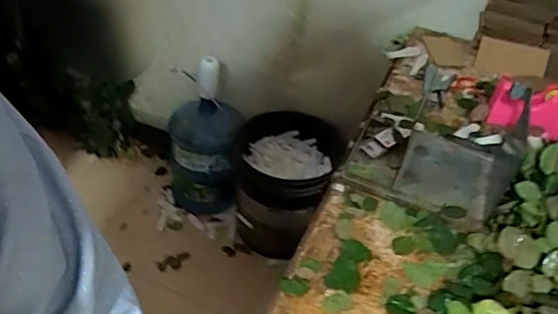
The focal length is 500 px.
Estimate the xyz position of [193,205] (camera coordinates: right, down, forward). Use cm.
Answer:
(-30.2, 17.0, 178.5)

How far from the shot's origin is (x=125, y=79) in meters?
1.846

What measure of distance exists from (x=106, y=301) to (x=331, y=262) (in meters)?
0.453

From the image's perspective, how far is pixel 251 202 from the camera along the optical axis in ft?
5.160

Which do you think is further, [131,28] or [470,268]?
[131,28]

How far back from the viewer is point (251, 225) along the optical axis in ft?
5.328

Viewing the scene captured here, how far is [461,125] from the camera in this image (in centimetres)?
106.5

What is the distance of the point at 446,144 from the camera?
97.9 cm

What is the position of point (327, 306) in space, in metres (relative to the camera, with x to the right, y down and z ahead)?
(0.069, 0.211, 0.712)

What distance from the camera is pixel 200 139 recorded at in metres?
1.693

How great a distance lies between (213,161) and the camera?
5.282 feet

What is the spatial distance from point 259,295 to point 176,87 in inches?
28.24

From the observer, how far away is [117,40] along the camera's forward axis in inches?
70.85

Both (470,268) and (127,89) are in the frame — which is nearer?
(470,268)

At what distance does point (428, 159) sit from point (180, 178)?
3.450ft

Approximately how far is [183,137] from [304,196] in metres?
0.523

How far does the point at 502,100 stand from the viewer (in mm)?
1010

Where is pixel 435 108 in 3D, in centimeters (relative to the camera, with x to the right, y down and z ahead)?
(32.8, -10.1, 105.5)

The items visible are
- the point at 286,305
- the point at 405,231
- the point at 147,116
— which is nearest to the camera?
the point at 286,305

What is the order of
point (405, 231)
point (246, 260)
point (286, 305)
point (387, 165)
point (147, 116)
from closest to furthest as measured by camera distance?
1. point (286, 305)
2. point (405, 231)
3. point (387, 165)
4. point (246, 260)
5. point (147, 116)

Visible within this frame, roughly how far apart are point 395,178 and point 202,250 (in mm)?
990

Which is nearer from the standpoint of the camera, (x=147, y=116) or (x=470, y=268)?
(x=470, y=268)

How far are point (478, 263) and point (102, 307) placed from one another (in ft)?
1.979
